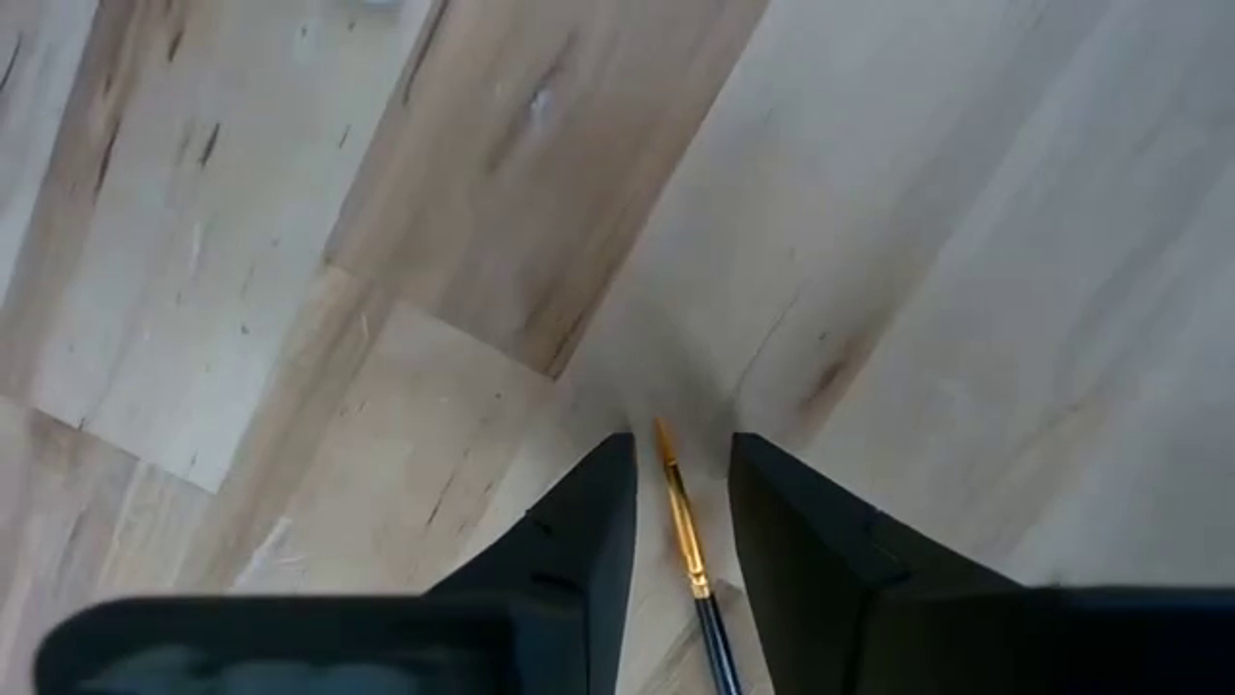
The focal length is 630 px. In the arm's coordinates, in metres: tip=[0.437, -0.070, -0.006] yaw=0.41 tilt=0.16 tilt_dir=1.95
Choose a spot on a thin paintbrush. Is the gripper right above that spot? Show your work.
Thin paintbrush: pixel (689, 556)
Spot straight below the gripper: (690, 452)
Error right in the image ≈ 0.000 m
Error up in the image ≈ -0.020 m
Image right, in the arm's axes = (cos(yaw), sin(yaw)) = (cos(0.41), sin(0.41)) = (0.917, 0.399)
Image up, in the arm's axes = (-sin(yaw), cos(yaw)) = (-0.399, 0.917)
Move = error right · image right + error up · image up = 0.000 · (0.917, 0.399) + (-0.020) · (-0.399, 0.917) = (0.008, -0.018) m
New position = tip + move = (0.437, -0.070) + (0.008, -0.018) = (0.445, -0.088) m
Distance to move = √(0.008² + (-0.018)²) = 0.01970 m
Lined up (within 0.02 m)? 0.01970 < 0.02, so yes
